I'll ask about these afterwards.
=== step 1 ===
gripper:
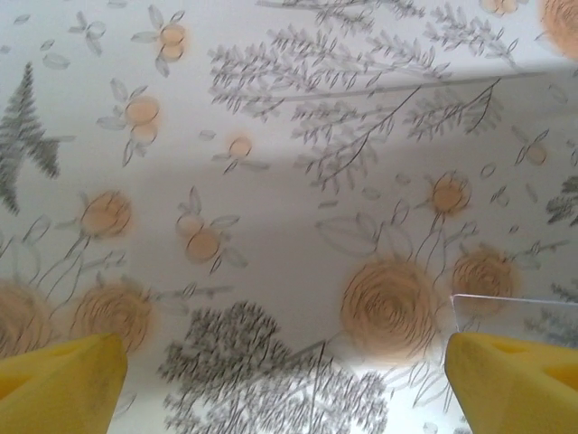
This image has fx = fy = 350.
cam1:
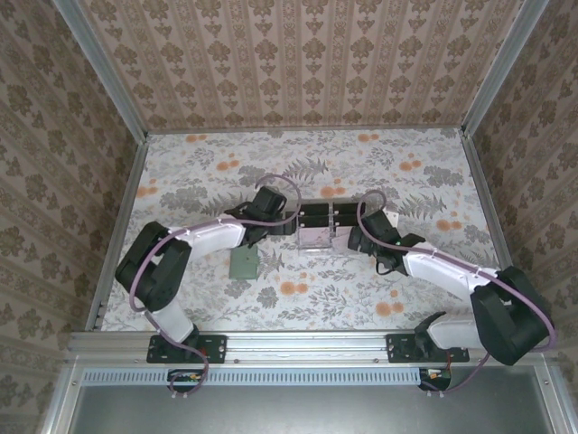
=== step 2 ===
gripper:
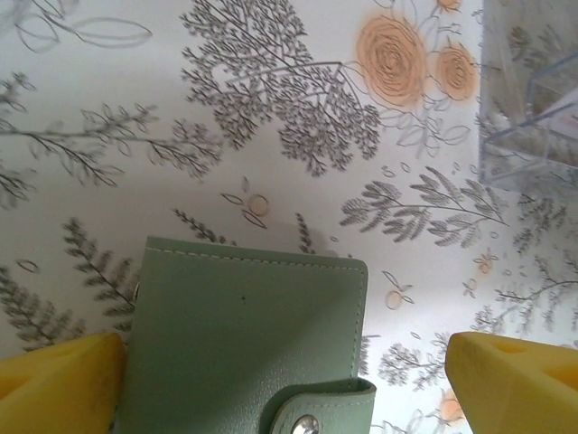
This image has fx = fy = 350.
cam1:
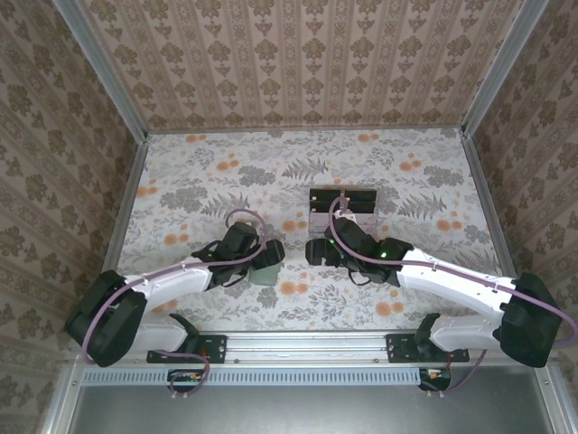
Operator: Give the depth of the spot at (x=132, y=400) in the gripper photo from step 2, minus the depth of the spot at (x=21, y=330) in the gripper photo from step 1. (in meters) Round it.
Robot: -0.04 m
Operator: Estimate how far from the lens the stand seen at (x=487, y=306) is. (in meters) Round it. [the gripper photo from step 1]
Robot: 0.14 m
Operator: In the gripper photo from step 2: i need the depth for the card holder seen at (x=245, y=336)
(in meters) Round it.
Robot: 0.10 m
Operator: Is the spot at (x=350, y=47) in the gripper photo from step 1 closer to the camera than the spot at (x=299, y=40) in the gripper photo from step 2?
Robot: No
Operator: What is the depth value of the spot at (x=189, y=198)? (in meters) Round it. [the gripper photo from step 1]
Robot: 0.14 m
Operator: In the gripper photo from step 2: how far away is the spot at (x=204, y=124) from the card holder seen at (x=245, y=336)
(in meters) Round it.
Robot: 0.07 m
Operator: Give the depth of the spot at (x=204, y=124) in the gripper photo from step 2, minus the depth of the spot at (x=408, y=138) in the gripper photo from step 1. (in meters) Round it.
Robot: -0.04 m
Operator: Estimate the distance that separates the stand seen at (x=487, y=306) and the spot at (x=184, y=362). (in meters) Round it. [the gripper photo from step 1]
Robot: 0.12 m
